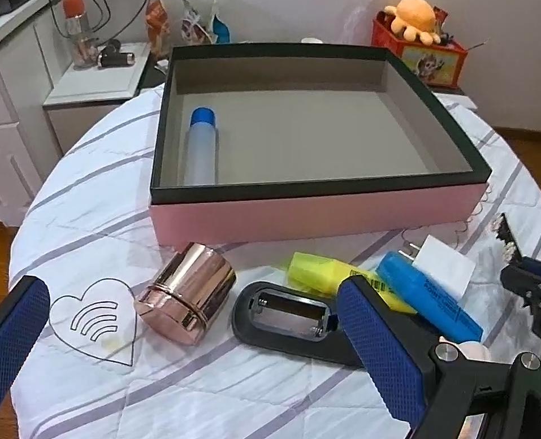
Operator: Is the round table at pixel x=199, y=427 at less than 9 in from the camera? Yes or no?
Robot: Yes
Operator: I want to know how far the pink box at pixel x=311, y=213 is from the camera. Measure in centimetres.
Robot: 25.1 cm
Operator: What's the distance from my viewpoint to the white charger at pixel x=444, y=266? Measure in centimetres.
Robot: 24.2 cm
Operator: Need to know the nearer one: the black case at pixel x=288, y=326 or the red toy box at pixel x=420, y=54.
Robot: The black case
